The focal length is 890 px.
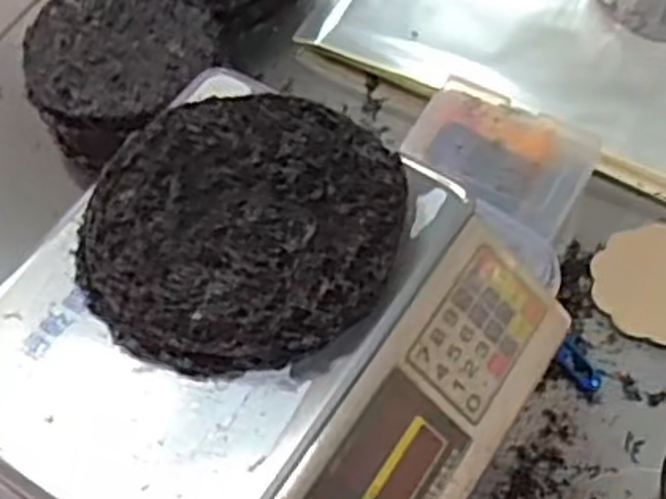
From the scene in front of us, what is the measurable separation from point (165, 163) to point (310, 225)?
0.109m

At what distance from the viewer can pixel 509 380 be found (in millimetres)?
626

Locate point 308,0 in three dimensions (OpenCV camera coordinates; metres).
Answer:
(-0.030, -0.322, 1.190)

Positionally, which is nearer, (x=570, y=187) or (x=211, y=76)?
(x=211, y=76)

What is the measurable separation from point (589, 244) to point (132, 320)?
21.25 inches

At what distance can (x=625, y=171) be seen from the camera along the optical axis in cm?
94.3

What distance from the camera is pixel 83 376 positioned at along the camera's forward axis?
557 millimetres

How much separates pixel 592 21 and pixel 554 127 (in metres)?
0.225

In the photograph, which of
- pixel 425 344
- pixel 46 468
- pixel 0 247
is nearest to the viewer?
pixel 46 468

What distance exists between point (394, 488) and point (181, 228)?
0.712ft

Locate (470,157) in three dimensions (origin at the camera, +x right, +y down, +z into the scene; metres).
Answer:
(0.139, -0.091, 0.899)

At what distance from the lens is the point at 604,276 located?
1.319 m

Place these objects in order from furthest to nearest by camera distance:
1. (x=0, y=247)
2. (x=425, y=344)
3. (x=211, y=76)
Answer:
(x=0, y=247) > (x=211, y=76) > (x=425, y=344)

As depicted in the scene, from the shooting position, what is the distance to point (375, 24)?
104.3 cm

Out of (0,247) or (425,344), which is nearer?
(425,344)

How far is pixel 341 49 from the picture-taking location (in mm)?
1056

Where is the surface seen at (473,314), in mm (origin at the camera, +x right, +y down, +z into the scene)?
(99, 47, 622)

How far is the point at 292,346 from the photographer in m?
0.532

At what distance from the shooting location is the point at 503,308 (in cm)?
63.8

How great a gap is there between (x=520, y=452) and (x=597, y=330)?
0.497ft

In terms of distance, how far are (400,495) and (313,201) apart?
7.87 inches

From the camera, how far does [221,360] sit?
538 millimetres

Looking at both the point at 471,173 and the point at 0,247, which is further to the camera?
the point at 0,247
